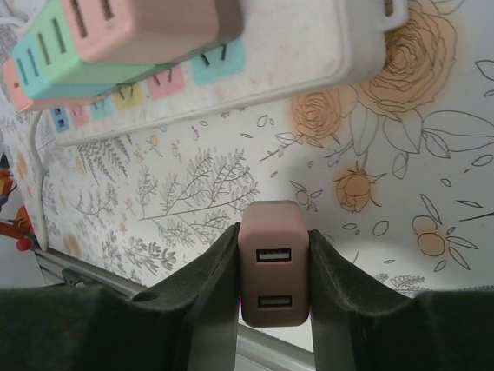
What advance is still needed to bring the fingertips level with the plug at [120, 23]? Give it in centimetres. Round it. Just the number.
2
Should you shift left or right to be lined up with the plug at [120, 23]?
left
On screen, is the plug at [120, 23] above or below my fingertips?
above
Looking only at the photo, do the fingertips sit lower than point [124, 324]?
no
